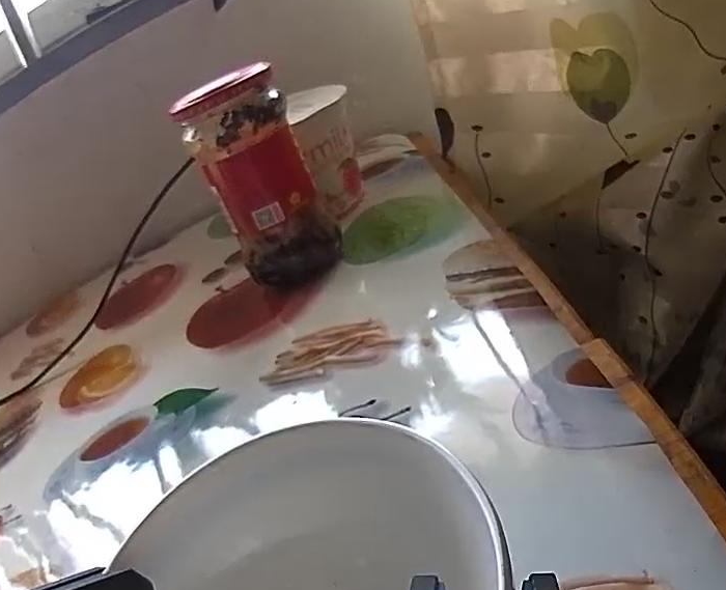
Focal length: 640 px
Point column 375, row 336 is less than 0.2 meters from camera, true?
no
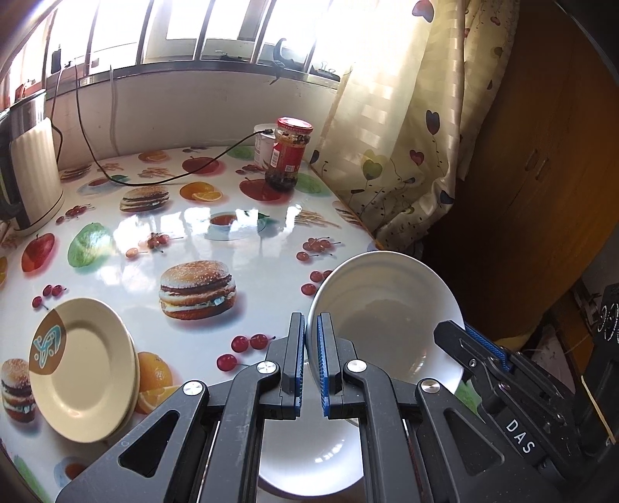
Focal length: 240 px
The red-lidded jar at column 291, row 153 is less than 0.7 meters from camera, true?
yes
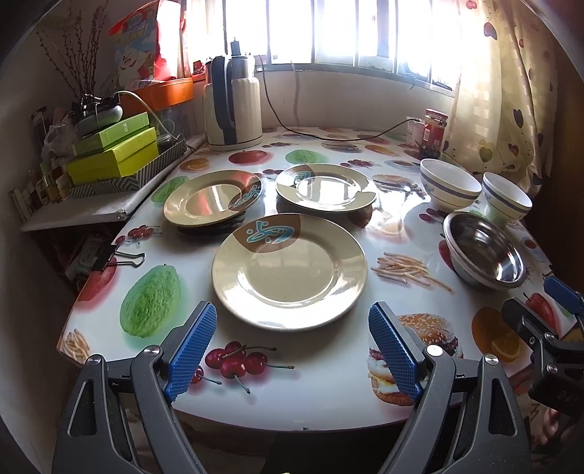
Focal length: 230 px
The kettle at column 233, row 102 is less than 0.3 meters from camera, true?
no
